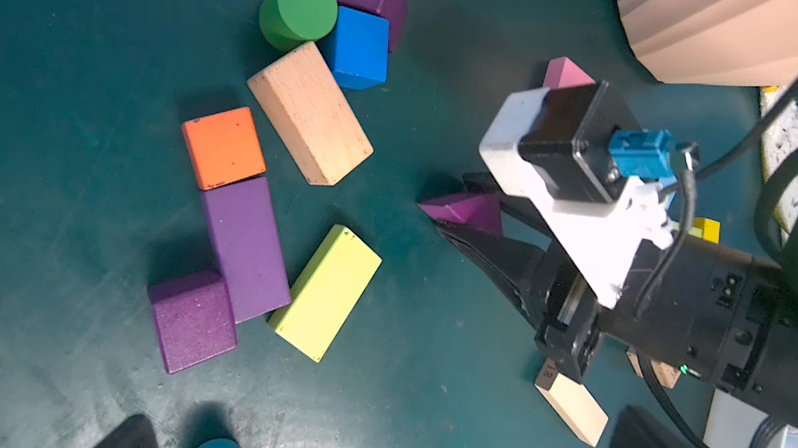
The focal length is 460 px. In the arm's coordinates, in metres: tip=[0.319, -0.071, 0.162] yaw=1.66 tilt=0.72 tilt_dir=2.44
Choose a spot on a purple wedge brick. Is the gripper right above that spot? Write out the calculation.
Purple wedge brick: pixel (465, 210)
Where the gripper would land: (232, 291)
Gap right in the image ≈ 0.133 m
Gap up in the image ≈ 0.026 m
Image right, in the arm's axes = (cos(yaw), sin(yaw)) = (cos(1.66), sin(1.66)) = (-0.089, 0.996)
Image up, in the arm's axes = (-sin(yaw), cos(yaw)) = (-0.996, -0.089)
Move = gap right · image right + gap up · image up = 0.133 · (-0.089, 0.996) + 0.026 · (-0.996, -0.089) = (-0.038, 0.130) m
Target = tip + move = (0.319, -0.071) + (-0.038, 0.130) = (0.281, 0.059) m
Distance to move = √((-0.038)² + 0.130²) = 0.135 m
Lined up (within 0.02 m)? 0.135 ≥ 0.02, so no
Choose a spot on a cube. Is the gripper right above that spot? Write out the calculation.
Cube: pixel (192, 318)
Where the gripper would land: (232, 291)
Gap right in the image ≈ -0.016 m
Gap up in the image ≈ -0.009 m
Image right, in the arm's axes = (cos(yaw), sin(yaw)) = (cos(1.66), sin(1.66)) = (-0.089, 0.996)
Image up, in the arm's axes = (-sin(yaw), cos(yaw)) = (-0.996, -0.089)
Move = gap right · image right + gap up · image up = -0.016 · (-0.089, 0.996) + (-0.009) · (-0.996, -0.089) = (0.010, -0.015) m
Target = tip + move = (0.319, -0.071) + (0.010, -0.015) = (0.329, -0.086) m
Distance to move = √(0.010² + (-0.015)²) = 0.018 m
Lined up (within 0.02 m)? 0.018 < 0.02, so yes
